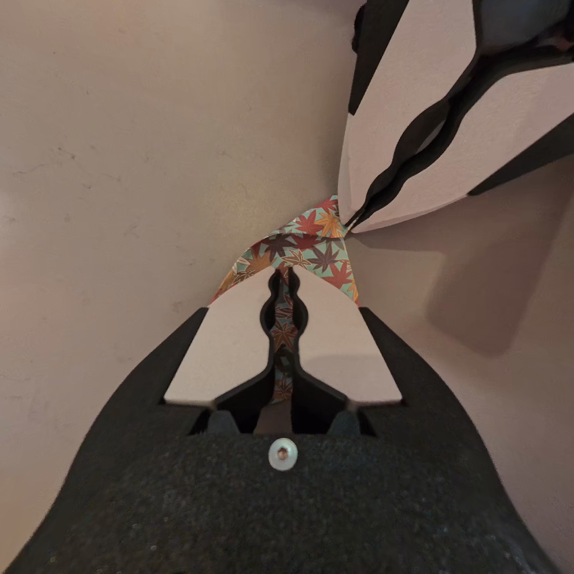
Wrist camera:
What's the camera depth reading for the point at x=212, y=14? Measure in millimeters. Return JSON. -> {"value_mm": 159}
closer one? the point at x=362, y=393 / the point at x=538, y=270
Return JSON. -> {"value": "point at x=362, y=393"}
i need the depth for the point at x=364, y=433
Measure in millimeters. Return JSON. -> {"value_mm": 60}
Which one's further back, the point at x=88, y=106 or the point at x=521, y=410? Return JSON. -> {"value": "point at x=88, y=106"}
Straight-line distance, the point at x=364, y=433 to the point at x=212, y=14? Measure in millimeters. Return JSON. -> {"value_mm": 247}
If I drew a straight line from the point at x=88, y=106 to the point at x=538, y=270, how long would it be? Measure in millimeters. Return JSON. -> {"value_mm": 298}
